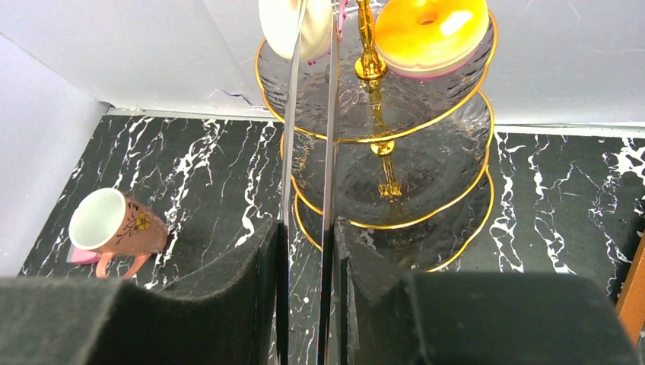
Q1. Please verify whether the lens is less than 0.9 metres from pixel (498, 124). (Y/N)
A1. Y.

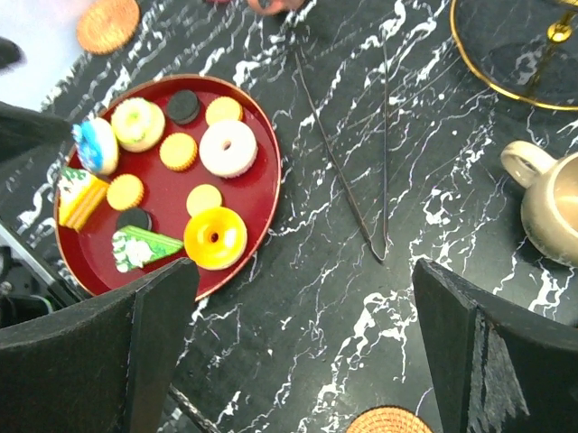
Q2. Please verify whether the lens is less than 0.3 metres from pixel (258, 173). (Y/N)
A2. N.

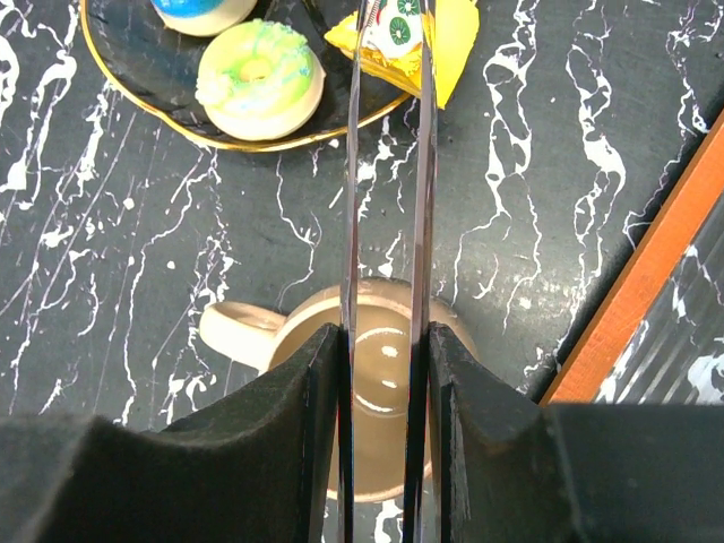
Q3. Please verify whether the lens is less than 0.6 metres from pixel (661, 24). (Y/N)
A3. Y.

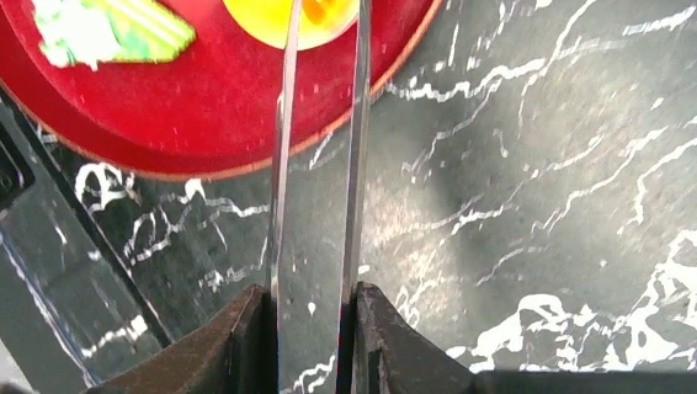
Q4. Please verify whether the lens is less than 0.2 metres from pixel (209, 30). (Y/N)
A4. N.

